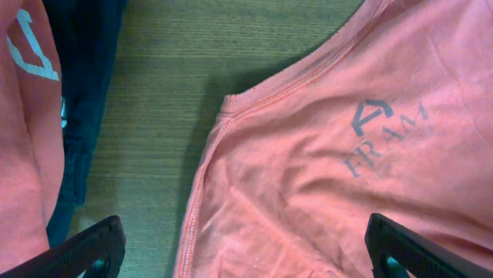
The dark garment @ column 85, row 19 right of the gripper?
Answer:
nope
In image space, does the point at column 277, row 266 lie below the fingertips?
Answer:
Yep.
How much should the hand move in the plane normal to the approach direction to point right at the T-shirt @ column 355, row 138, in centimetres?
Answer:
Move the gripper 10.1 centimetres right and 2.9 centimetres down.
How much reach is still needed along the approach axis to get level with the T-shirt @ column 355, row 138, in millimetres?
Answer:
Around 138 millimetres to go.
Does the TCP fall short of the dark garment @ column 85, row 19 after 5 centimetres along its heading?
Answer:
yep
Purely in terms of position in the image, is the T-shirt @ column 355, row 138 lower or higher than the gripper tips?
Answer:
The T-shirt @ column 355, row 138 is higher in the image.
